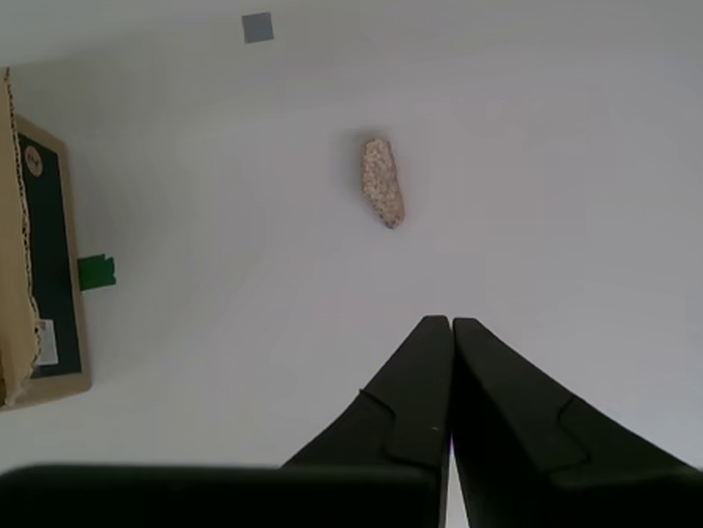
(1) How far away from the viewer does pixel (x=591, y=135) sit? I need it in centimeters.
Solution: 48.5
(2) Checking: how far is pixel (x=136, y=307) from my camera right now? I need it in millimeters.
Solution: 486
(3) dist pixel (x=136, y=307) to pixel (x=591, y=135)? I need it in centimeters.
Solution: 38.9
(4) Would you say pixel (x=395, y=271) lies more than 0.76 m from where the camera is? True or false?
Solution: false
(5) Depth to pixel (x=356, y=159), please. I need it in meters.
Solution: 0.491
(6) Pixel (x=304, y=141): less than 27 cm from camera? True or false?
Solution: false
